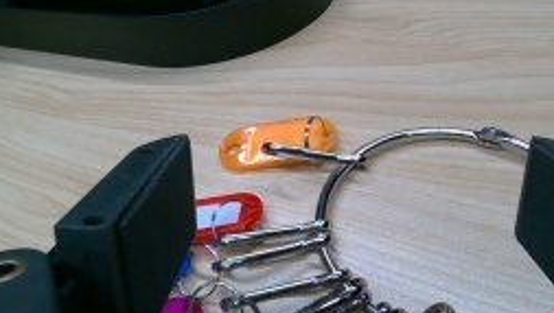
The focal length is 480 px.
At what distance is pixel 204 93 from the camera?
0.233m

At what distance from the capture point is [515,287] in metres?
0.132

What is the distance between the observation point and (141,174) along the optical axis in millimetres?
83

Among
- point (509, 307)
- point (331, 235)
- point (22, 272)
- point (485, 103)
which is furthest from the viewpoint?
point (485, 103)

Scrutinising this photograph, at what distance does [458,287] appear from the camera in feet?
0.447

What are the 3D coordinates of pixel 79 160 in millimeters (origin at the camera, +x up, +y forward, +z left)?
(-2, 215, 85)

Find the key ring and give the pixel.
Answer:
(423, 215)

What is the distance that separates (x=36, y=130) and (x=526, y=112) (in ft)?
0.727

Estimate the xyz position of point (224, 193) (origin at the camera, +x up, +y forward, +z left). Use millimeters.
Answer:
(-14, 182, 19)

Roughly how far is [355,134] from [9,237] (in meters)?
0.139

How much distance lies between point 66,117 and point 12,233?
0.228 feet

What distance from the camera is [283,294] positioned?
144 mm

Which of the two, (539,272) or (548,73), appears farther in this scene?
(548,73)

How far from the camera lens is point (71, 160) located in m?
0.216

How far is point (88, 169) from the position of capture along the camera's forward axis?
210 mm

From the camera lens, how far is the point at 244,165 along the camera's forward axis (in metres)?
0.188

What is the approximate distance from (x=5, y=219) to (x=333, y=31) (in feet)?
0.568

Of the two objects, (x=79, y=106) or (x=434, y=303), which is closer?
(x=434, y=303)
